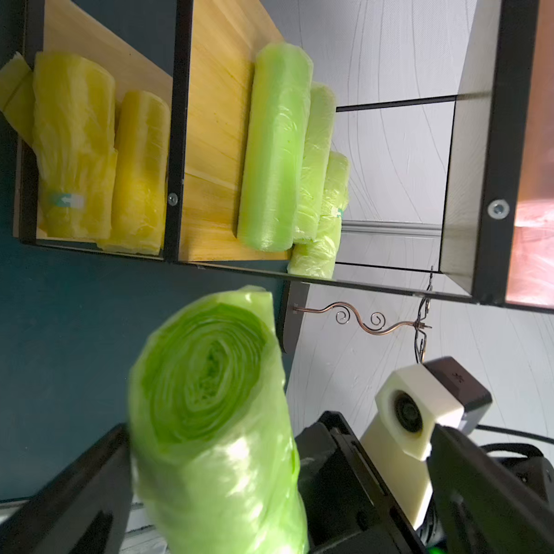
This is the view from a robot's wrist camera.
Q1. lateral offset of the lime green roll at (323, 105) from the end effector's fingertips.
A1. About 33 millimetres right, I think.

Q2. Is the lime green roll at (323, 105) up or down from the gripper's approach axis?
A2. Shift up.

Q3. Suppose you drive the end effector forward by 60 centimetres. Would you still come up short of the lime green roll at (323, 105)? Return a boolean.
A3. False

